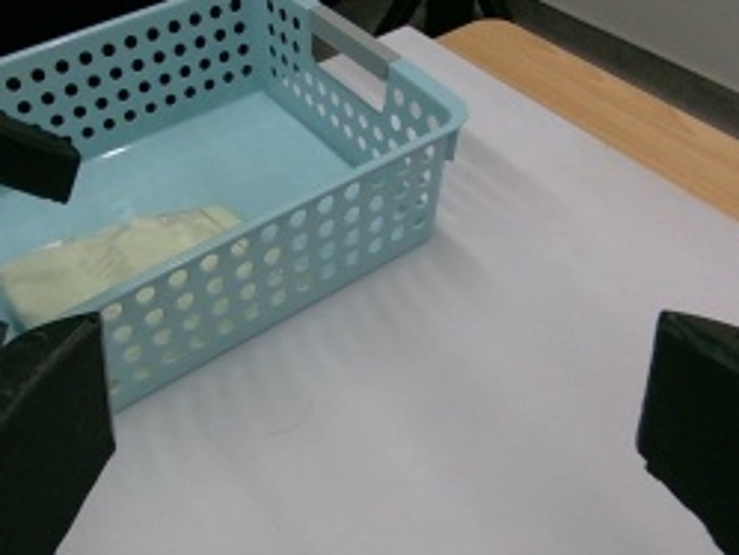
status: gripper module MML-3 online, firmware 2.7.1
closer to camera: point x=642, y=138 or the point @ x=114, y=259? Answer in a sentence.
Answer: The point @ x=114, y=259 is closer.
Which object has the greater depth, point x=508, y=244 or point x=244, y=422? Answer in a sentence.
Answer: I think point x=508, y=244.
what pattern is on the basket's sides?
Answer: rows of round holes
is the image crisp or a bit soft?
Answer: a bit soft and grainy
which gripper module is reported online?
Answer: MML-3
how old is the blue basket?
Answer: Can't tell its age from the photo.
